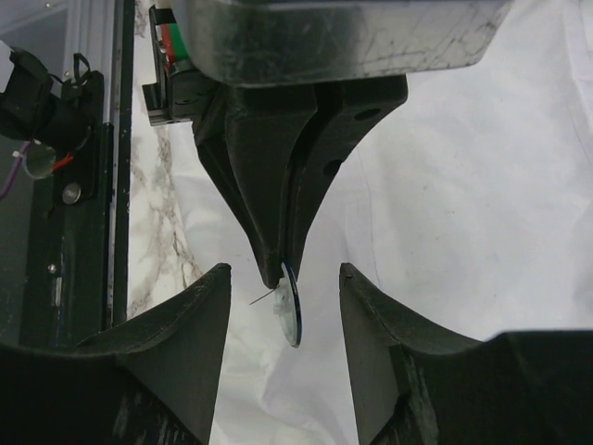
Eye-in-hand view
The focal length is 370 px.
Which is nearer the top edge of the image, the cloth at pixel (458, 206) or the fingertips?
The cloth at pixel (458, 206)
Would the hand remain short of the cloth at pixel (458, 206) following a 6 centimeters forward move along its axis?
Yep
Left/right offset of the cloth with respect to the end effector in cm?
15.7 centimeters to the right
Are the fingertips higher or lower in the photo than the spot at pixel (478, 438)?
Higher
